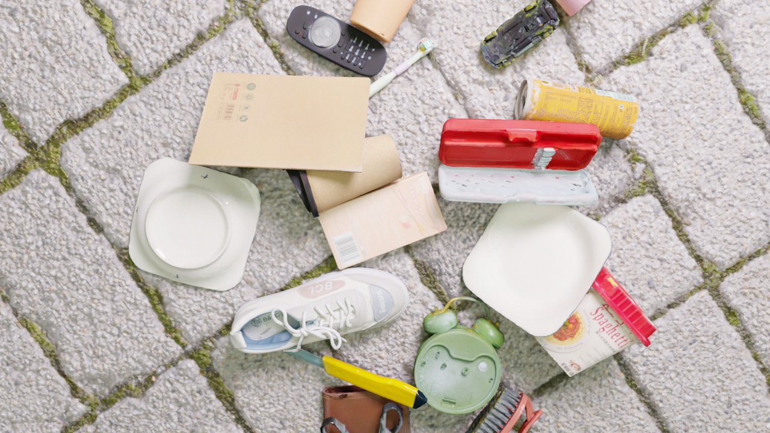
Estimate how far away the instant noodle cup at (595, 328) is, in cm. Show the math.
Edges: (558, 365), (633, 298)
True span across the line of sight ≈ 13.2 cm
Span in pixels = √((633 − 558)² + (365 − 298)²) = 101 px
Focal length ≈ 550 px
Depth = focal length × true span ÷ span in pixels = 550 × 13.2 ÷ 101 = 71.9 cm
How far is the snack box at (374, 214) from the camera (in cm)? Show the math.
Edges: (327, 241), (437, 200)
True span across the line of sight ≈ 15.7 cm
Span in pixels = √((437 − 327)² + (241 − 200)²) = 117 px
Depth = focal length × true span ÷ span in pixels = 550 × 15.7 ÷ 117 = 73.8 cm
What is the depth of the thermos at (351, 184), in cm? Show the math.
Edges: (298, 194), (396, 149)
True span across the line of sight ≈ 13.9 cm
Span in pixels = √((396 − 298)² + (194 − 149)²) = 108 px
Depth = focal length × true span ÷ span in pixels = 550 × 13.9 ÷ 108 = 70.8 cm
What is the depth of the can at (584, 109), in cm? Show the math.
Edges: (517, 96), (637, 118)
True span across the line of sight ≈ 15.8 cm
Span in pixels = √((637 − 517)² + (118 − 96)²) = 122 px
Depth = focal length × true span ÷ span in pixels = 550 × 15.8 ÷ 122 = 71.2 cm
